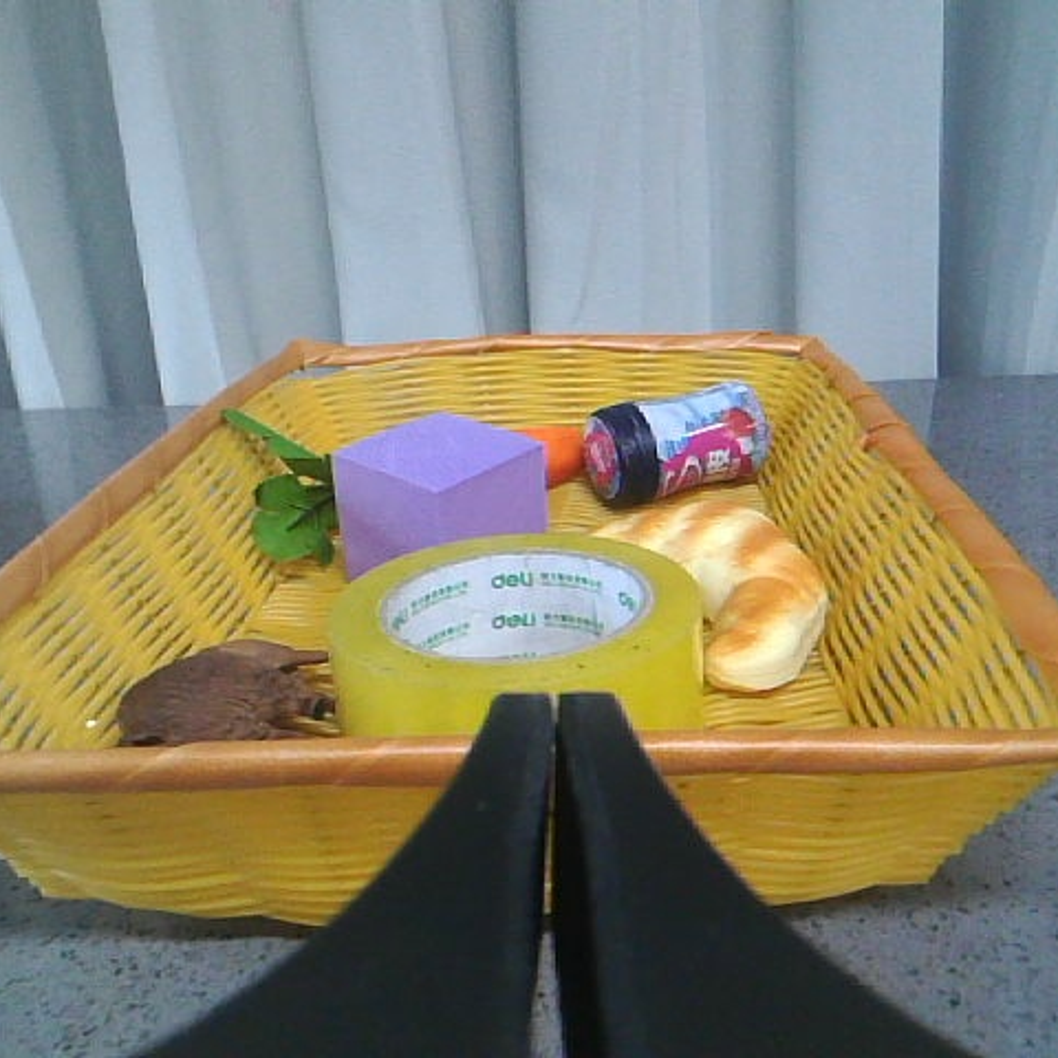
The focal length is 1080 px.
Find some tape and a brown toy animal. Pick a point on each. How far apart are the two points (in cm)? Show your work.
Tape: pixel (452, 627), depth ≈ 35.0 cm
Brown toy animal: pixel (241, 688), depth ≈ 31.1 cm
Gap in the image plane ≈ 5.8 cm
Depth gap = 35.0 - 31.1 = 3.9 cm
Straight-line distance = sqrt(gap in the image plane^2 + depth gap^2) = sqrt(5.8^2 + 3.9^2) = 7.0 cm
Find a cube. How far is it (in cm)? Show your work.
Location: (437, 479)
Edges: (338, 508), (544, 458)
Size in the image = sqrt((544 - 338)^2 + (508 - 458)^2) = 212 px
Actual size ≈ 8.2 cm
Distance from the camera = focal length * actual size / size in the image = 1080 * 8.2 / 212 = 41.8 cm
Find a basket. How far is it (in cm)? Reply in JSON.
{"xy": [951, 688], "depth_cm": 28.6}
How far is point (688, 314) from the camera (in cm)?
69.6
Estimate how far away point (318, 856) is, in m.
0.245
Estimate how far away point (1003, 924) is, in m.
0.263
